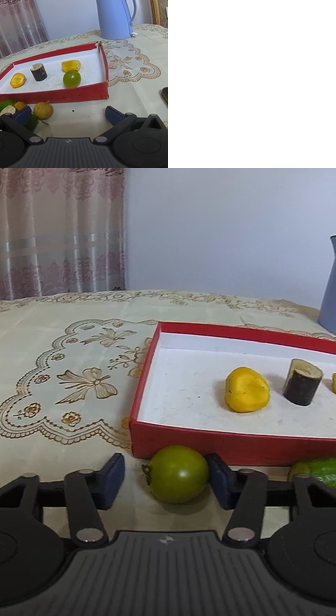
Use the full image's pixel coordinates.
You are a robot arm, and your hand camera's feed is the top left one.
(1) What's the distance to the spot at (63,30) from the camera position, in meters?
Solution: About 1.213 meters
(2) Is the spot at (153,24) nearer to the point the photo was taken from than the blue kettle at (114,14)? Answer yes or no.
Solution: No
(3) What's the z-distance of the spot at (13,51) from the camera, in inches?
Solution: About 37.6 inches
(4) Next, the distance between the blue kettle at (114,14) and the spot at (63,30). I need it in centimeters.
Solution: About 98.3 centimeters
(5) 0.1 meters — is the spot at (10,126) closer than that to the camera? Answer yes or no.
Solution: Yes
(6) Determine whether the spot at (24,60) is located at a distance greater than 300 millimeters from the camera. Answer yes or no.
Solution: Yes
